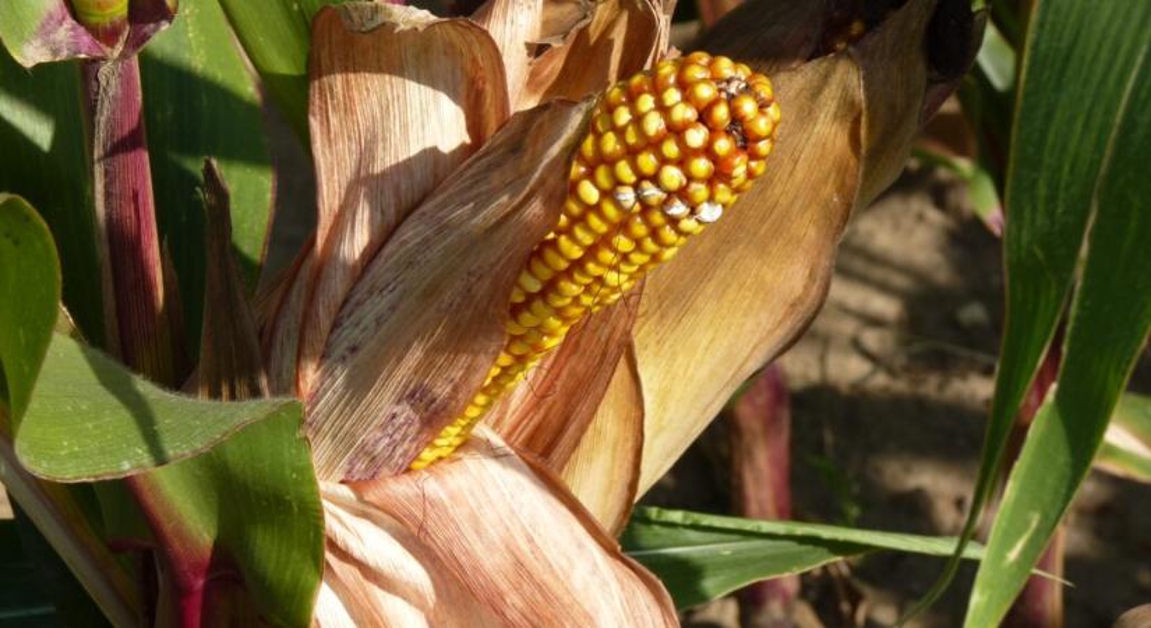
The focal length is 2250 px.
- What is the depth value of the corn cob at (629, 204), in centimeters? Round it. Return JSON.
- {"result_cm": 58}
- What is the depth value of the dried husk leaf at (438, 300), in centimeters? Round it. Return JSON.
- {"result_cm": 63}
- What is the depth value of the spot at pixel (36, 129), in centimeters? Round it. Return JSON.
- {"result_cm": 75}
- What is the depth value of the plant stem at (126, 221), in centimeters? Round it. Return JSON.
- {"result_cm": 63}
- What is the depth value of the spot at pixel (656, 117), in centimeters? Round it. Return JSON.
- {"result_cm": 57}
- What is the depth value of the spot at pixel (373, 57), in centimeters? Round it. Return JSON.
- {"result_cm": 62}
